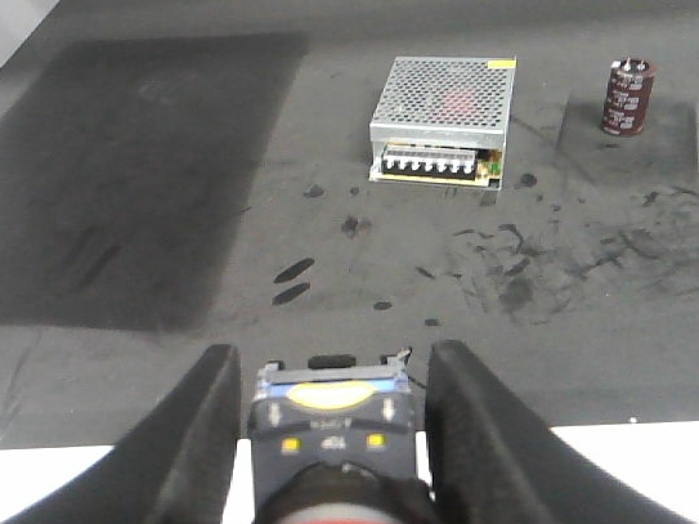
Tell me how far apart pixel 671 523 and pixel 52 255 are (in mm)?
457

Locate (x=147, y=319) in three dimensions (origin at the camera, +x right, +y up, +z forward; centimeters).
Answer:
(-12.7, -3.6, 40.0)

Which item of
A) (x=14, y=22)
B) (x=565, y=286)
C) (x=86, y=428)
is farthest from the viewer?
(x=14, y=22)

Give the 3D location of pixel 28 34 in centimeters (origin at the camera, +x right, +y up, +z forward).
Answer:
(-38.5, 27.4, 74.9)

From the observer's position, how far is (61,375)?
37.5 centimetres

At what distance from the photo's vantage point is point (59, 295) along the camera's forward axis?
0.423 meters

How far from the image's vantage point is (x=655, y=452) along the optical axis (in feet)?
0.934

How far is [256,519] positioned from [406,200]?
37.6cm

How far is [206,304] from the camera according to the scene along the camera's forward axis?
40.4cm

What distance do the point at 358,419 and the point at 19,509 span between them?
0.873ft

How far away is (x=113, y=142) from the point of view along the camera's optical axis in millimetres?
556

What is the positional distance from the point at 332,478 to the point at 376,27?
0.643 meters

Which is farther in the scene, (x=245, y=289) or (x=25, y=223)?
(x=25, y=223)

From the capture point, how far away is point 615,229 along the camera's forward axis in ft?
1.364

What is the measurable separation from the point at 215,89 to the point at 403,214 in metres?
0.268

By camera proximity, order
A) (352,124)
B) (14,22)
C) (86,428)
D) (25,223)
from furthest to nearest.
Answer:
(14,22) > (352,124) > (25,223) > (86,428)

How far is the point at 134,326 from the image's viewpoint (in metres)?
0.397

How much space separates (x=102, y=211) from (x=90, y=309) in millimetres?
104

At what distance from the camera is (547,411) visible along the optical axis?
1.080ft

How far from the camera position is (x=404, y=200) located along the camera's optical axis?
0.458 meters

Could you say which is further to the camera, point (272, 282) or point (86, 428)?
point (272, 282)

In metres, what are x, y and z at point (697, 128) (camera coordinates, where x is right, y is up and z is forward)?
(0.263, 0.102, 0.486)

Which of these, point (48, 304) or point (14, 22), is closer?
point (48, 304)
